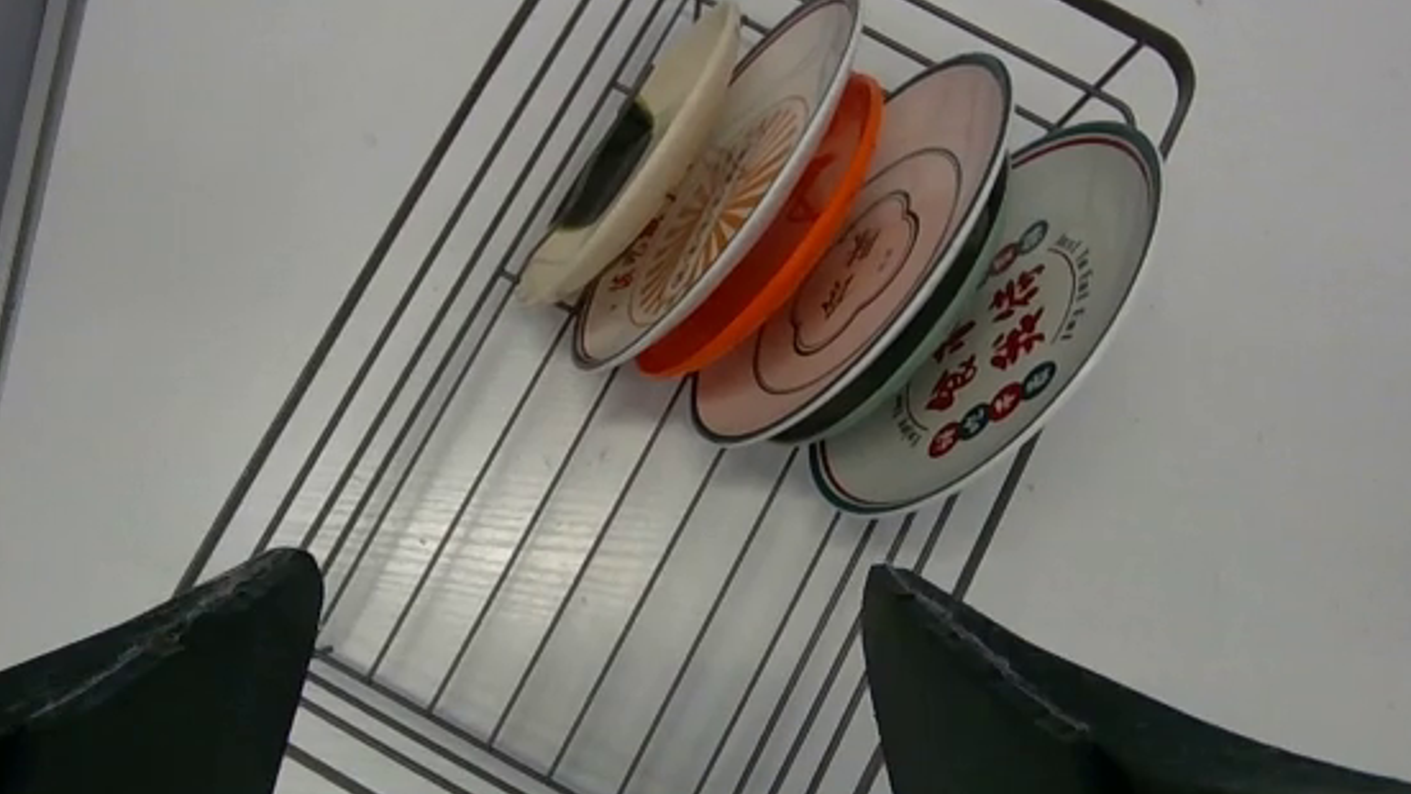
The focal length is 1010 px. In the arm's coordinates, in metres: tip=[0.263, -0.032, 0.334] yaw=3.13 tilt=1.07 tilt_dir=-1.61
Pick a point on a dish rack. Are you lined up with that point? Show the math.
Dish rack: pixel (587, 669)
Where the gripper would land if lowered vertically: (578, 632)
Offset right in the picture ~ 0.004 m
Offset up in the picture ~ -0.017 m
Picture right, in the arm's axes = (cos(yaw), sin(yaw)) = (cos(3.13), sin(3.13)) = (-1.000, 0.012)
Picture up, in the arm's axes = (-sin(yaw), cos(yaw)) = (-0.012, -1.000)
Move = offset right * picture right + offset up * picture up = 0.004 * (-1.000, 0.012) + (-0.017) * (-0.012, -1.000) = (-0.004, 0.017) m
Goal = tip + move = (0.263, -0.032) + (-0.004, 0.017) = (0.259, -0.015) m
Length of the move = sqrt((-0.004)**2 + 0.017**2) = 0.017 m
Lined up (within 0.02 m)? 0.017 < 0.02, so yes
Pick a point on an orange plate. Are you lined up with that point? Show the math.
Orange plate: pixel (764, 280)
Where the gripper would land if lowered vertically: (578, 632)
Offset right in the picture ~ 0.065 m
Offset up in the picture ~ 0.123 m
Picture right, in the arm's axes = (cos(yaw), sin(yaw)) = (cos(3.13), sin(3.13)) = (-1.000, 0.012)
Picture up, in the arm's axes = (-sin(yaw), cos(yaw)) = (-0.012, -1.000)
Move = offset right * picture right + offset up * picture up = 0.065 * (-1.000, 0.012) + 0.123 * (-0.012, -1.000) = (-0.066, -0.122) m
Goal = tip + move = (0.263, -0.032) + (-0.066, -0.122) = (0.197, -0.154) m
Length of the move = sqrt((-0.066)**2 + (-0.122)**2) = 0.139 m
Lined up (within 0.02 m)? 0.139 >= 0.02, so no
